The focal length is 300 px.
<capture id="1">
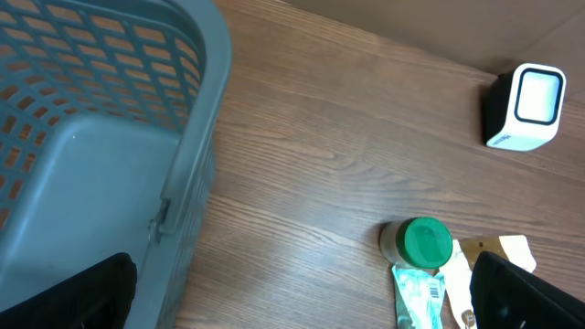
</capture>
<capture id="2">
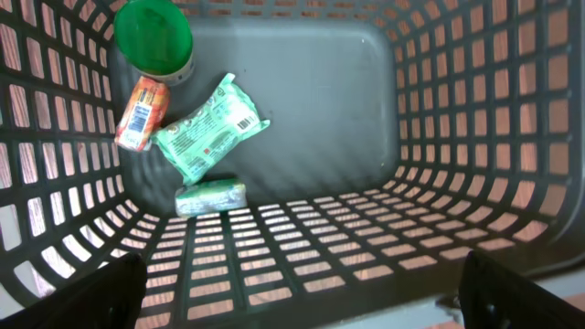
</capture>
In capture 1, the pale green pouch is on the right.
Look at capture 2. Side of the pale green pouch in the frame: left.
